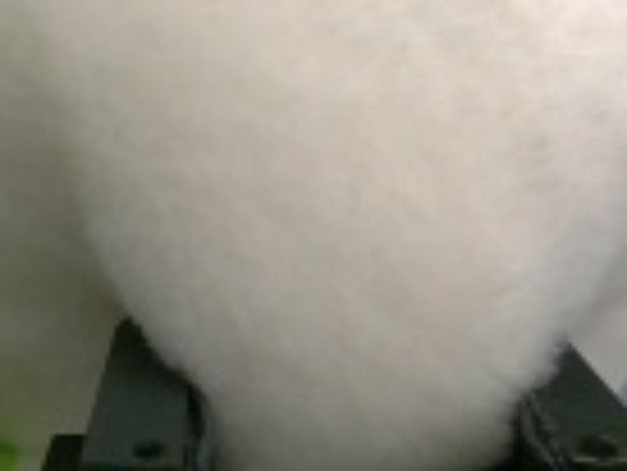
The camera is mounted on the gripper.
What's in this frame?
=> A close-up of something fluffy and off-white filling most of the view, with two dark gripper fingers at the bottom corners.
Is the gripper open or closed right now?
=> Open, fingers spread apart
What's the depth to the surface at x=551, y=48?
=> 101 mm
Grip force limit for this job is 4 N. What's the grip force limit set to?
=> 4 N
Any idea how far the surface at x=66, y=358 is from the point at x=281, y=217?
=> 41 mm
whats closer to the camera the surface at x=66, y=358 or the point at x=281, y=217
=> the point at x=281, y=217
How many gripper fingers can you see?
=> Two gripper fingers are visible.
